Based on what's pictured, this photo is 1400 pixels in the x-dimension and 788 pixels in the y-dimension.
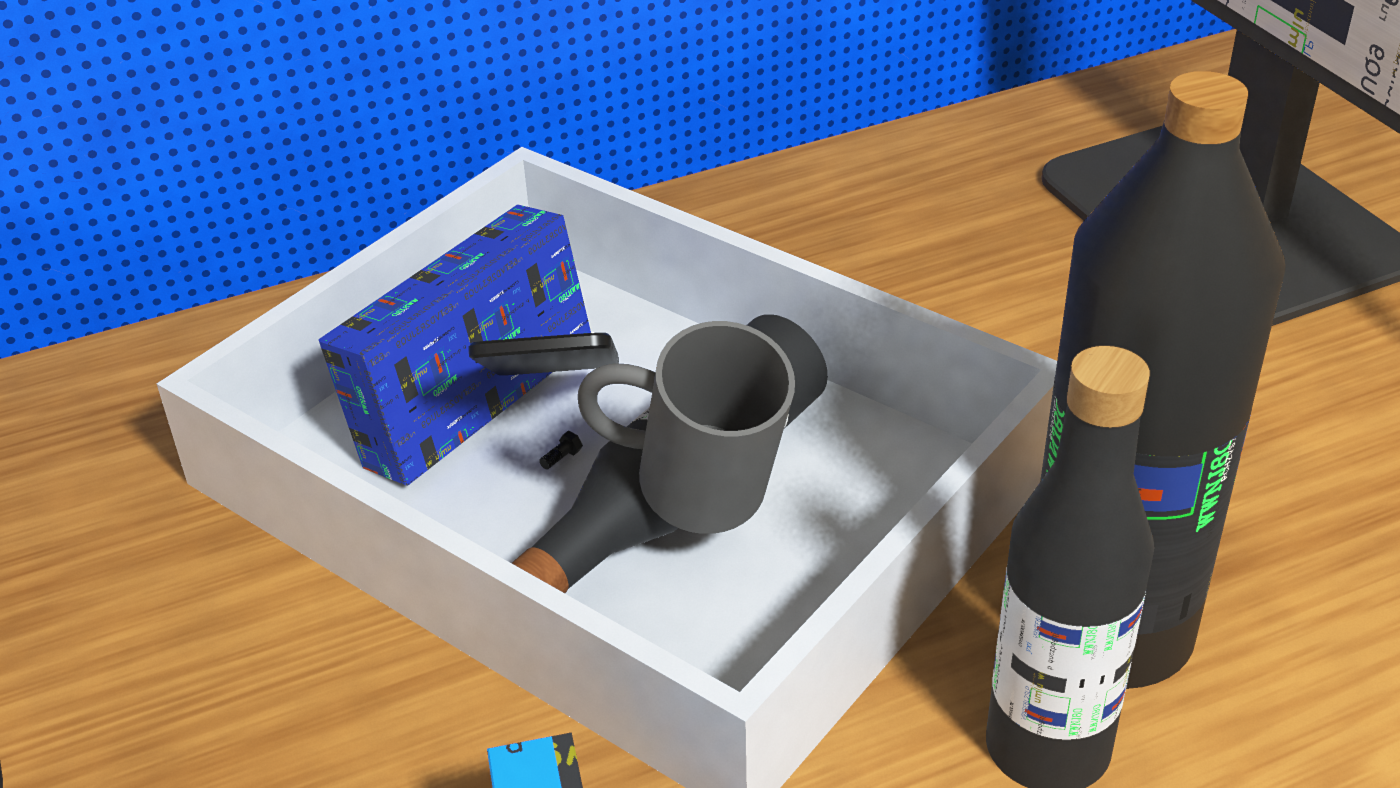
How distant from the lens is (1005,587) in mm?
732

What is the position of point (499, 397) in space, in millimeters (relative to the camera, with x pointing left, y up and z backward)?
(119, -2, -982)

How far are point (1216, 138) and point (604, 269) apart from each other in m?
0.51

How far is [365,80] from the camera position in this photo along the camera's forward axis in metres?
1.17

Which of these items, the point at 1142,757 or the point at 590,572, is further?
the point at 590,572

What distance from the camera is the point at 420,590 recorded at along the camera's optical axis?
847mm

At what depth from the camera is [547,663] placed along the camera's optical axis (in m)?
0.80

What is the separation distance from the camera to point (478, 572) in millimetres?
798

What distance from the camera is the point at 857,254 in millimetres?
1116

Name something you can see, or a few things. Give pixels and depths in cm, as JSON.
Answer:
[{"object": "phone", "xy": [545, 353], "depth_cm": 83.8}, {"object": "box", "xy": [428, 334], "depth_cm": 92.4}]

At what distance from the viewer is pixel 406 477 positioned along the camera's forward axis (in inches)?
36.88

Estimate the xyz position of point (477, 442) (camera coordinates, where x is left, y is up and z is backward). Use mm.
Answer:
(131, -29, -976)

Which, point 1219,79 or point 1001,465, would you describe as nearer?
point 1219,79

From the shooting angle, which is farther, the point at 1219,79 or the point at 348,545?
the point at 348,545

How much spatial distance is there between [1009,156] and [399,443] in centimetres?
52.2

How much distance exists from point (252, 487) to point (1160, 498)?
0.48 metres

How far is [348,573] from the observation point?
0.89 m

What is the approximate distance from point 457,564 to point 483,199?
32.9cm
